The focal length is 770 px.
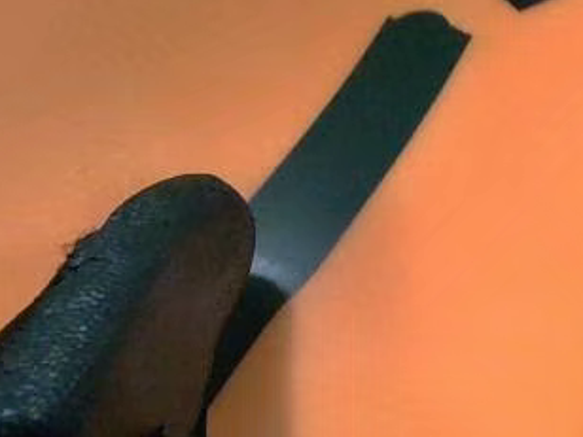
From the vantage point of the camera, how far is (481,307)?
107mm

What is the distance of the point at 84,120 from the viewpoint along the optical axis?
0.14 metres

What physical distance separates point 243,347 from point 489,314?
3.4cm

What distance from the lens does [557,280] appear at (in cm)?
10.7

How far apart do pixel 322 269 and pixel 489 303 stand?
2.5 centimetres

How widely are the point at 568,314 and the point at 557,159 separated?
28mm

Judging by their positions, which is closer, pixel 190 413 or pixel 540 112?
pixel 190 413

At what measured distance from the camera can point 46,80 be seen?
0.14 m

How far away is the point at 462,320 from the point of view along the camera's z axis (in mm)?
107

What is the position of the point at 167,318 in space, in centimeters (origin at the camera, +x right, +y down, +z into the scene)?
(-1.2, 1.0, 7.9)

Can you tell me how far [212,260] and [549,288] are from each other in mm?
49

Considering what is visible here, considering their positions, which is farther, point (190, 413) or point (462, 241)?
point (462, 241)

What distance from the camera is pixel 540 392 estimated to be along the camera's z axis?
9.8cm

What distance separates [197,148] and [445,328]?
0.05 metres

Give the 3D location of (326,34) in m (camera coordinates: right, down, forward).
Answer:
(0.007, -0.034, 0.144)

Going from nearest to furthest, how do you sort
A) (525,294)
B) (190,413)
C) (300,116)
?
(190,413) < (525,294) < (300,116)

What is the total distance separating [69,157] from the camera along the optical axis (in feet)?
0.43

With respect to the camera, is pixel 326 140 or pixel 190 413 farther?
pixel 326 140

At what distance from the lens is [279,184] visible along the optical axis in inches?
4.91

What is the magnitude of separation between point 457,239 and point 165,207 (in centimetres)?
4.8

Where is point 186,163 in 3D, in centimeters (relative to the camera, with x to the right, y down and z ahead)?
(-1.6, -0.9, 12.9)

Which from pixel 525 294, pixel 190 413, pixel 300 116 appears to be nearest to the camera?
pixel 190 413

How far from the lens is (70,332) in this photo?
6.9cm
